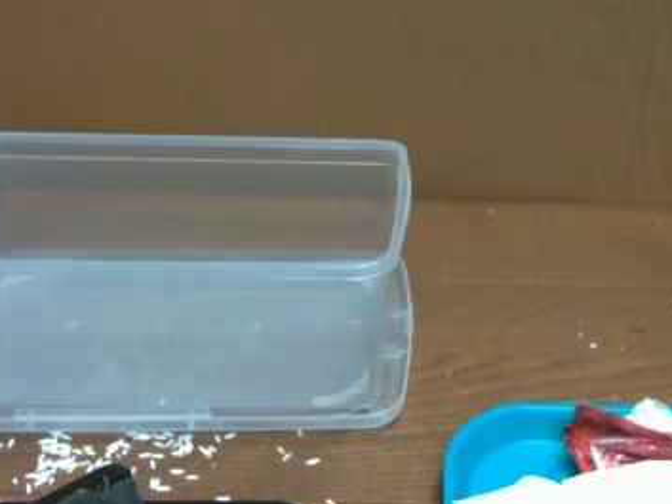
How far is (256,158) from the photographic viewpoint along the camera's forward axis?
435mm

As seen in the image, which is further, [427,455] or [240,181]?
[240,181]

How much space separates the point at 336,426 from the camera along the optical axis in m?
0.337

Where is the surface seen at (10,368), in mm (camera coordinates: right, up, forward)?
(-162, -60, 341)

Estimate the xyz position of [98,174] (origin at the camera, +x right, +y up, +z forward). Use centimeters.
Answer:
(-16.2, 5.4, 46.6)

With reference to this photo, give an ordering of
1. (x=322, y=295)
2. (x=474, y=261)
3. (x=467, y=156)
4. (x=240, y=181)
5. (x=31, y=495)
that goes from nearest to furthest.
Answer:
(x=322, y=295), (x=31, y=495), (x=240, y=181), (x=474, y=261), (x=467, y=156)

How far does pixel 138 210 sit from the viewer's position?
47.7 cm

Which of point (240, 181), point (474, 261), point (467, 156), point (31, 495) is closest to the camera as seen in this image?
point (31, 495)

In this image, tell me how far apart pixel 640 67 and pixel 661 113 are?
0.049 m

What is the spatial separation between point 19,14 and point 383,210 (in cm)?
36.2

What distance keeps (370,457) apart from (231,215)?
0.713 ft

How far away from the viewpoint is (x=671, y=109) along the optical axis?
0.526 m

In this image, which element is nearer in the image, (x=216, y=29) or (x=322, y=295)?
(x=322, y=295)

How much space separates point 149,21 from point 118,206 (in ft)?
0.586

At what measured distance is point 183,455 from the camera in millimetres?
331

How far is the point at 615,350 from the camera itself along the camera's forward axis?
381mm

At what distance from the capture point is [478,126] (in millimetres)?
560

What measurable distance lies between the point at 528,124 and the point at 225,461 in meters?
0.394

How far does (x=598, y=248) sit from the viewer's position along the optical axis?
50.5cm

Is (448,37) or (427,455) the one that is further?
(448,37)

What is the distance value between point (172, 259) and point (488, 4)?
0.326m

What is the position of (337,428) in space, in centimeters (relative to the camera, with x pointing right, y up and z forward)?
(0.2, -9.7, 33.8)

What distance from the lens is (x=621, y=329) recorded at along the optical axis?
1.317 ft
